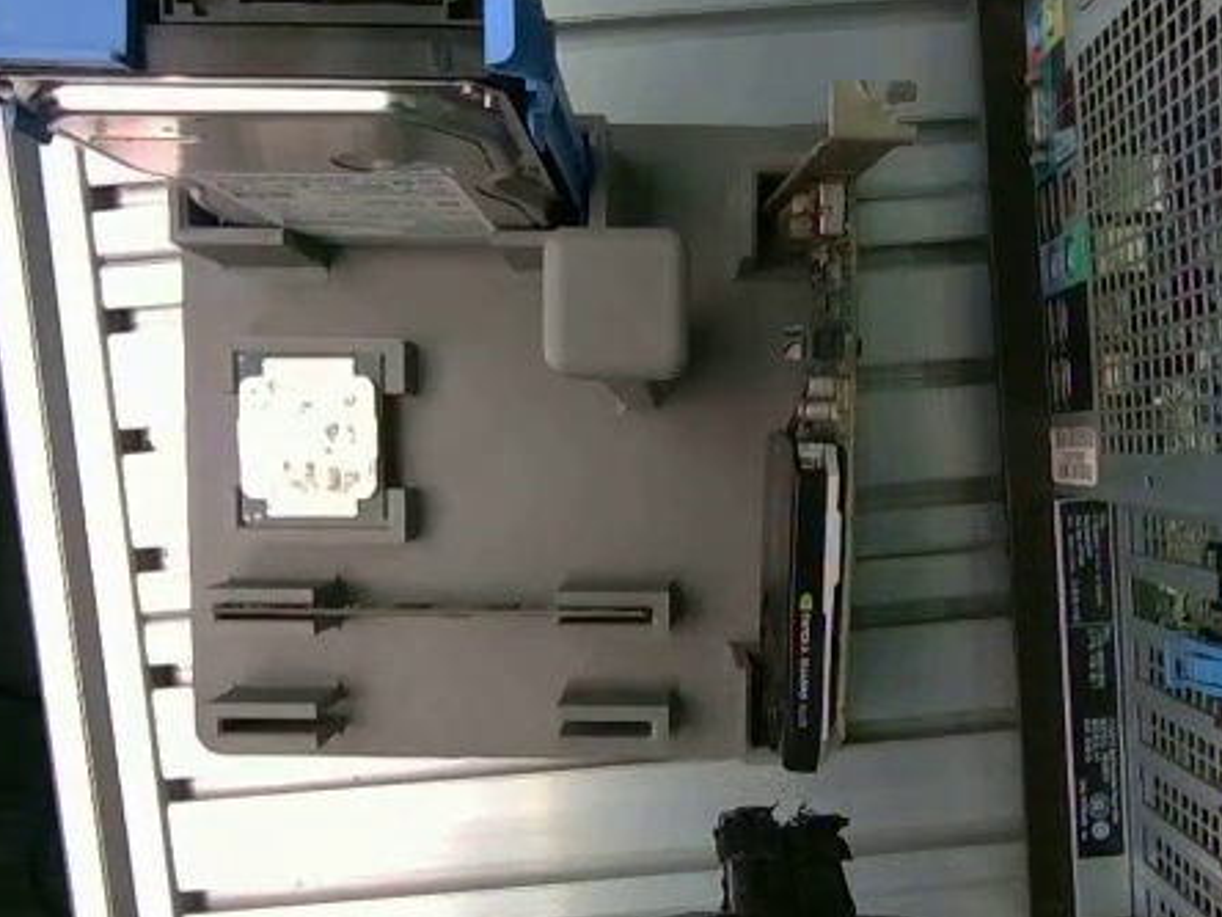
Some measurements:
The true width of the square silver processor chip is 0.04 m.
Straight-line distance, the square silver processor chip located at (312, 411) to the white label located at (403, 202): 0.09 m.
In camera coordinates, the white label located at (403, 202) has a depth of 0.28 m.
